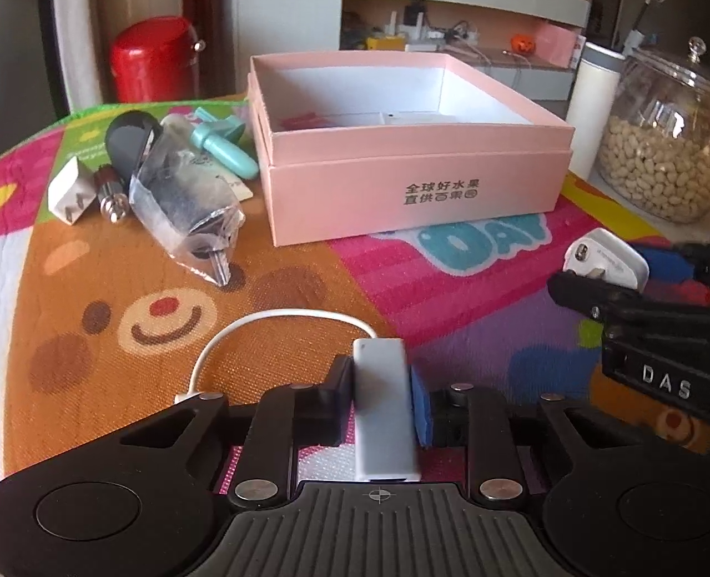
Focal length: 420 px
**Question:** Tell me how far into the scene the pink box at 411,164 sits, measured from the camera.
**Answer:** Around 8.7 inches.

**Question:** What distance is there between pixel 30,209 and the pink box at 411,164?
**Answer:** About 11.9 inches.

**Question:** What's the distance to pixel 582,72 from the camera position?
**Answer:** 19.2 inches or so.

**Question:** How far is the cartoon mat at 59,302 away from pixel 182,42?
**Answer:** I'd say 40.6 inches.

